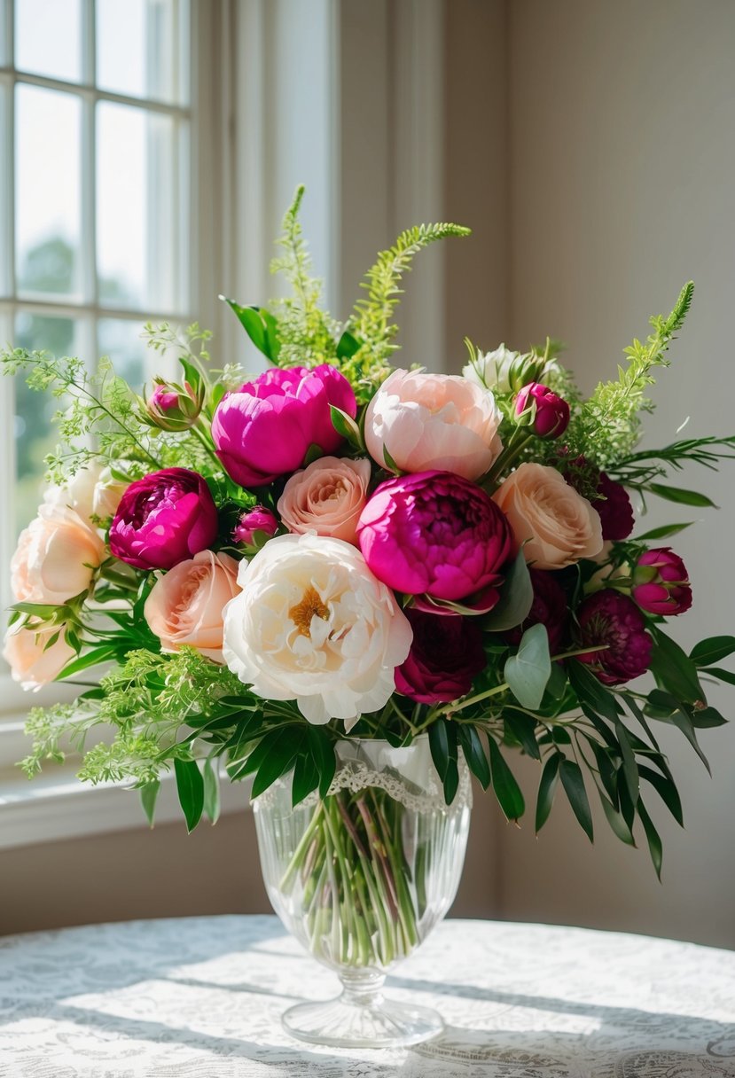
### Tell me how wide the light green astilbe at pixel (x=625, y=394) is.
Something like 4.2 cm.

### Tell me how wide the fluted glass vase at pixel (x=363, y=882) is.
Something like 14.6 cm.

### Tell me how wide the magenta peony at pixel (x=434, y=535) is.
Something like 9.8 cm.

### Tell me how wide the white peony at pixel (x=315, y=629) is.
Something like 12.7 cm.

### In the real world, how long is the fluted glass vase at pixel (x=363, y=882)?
Approximately 23.1 cm.

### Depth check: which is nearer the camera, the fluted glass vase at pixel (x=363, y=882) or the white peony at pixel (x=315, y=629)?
It looks like the white peony is nearer.

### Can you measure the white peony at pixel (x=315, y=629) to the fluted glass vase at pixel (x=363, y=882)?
Close to 27.1 cm.

